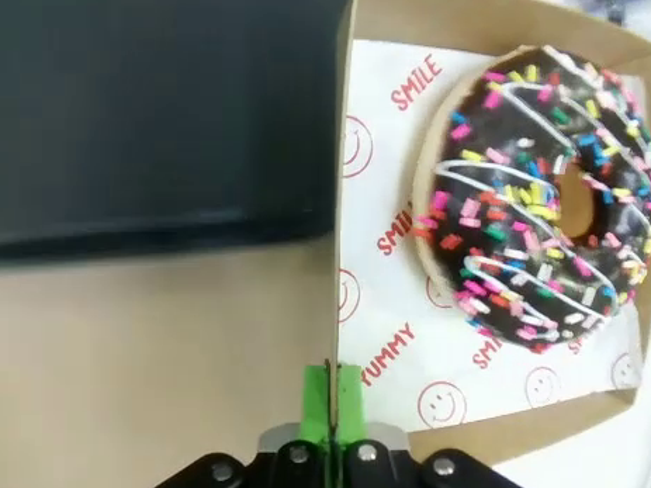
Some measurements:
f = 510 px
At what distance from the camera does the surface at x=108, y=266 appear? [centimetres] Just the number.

24.4

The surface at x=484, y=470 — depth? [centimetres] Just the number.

9.3

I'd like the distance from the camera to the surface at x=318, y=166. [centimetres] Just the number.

26.4

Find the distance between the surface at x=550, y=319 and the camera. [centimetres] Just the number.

12.8

